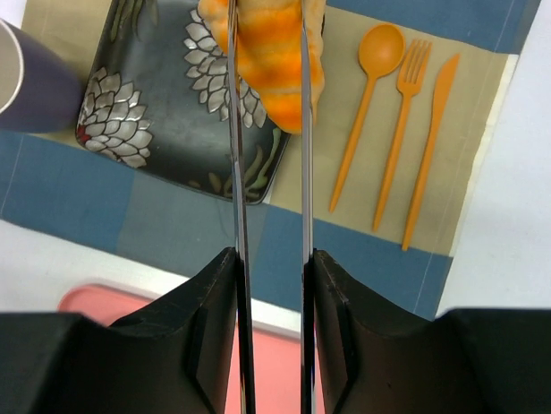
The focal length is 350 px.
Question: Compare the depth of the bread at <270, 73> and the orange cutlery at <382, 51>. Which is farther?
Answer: The orange cutlery.

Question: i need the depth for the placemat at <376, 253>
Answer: 34.1 cm.

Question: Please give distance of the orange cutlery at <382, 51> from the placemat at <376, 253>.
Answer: 18.8 cm.

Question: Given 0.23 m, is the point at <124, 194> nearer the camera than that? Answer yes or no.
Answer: No.

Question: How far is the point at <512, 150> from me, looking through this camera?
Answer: 32.8 cm.

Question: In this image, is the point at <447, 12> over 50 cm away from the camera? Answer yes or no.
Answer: No.

